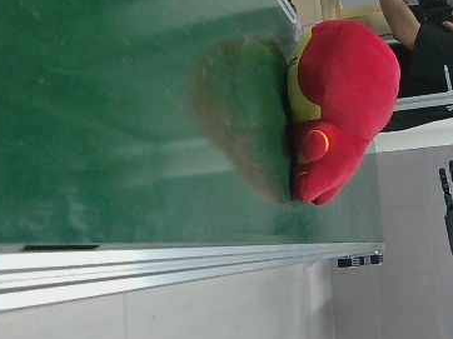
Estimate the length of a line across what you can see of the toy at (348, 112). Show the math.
Real size ≈ 10.2 cm
Endpoints: (292, 112), (391, 112)
Apparent size = 391 − 292 = 99 px
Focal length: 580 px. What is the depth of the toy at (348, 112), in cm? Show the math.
Depth = focal length × real size ÷ apparent size = 580 × 10.2 ÷ 99 = 59.8 cm
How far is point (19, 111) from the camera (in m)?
0.192
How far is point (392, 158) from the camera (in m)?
1.701
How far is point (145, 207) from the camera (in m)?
0.270
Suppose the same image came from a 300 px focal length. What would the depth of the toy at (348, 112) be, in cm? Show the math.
Depth = focal length × real size ÷ apparent size = 300 × 10.2 ÷ 99 = 30.9 cm
